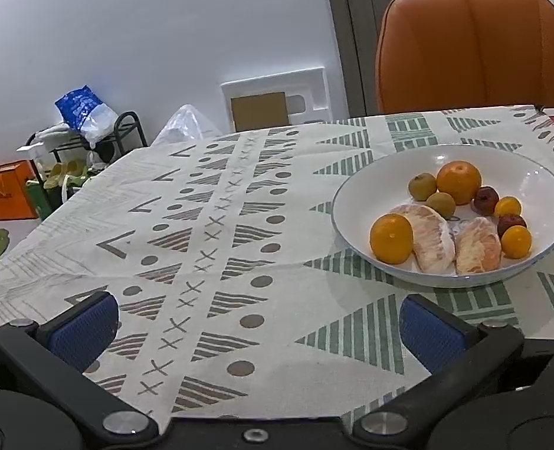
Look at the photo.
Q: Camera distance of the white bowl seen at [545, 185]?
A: 0.345 meters
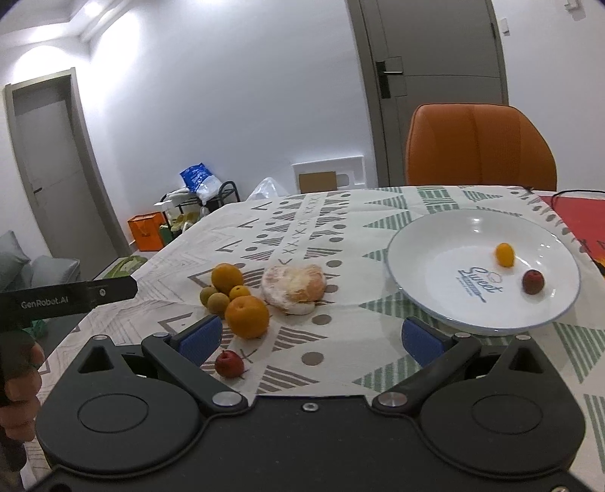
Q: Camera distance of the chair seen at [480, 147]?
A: 0.675 meters
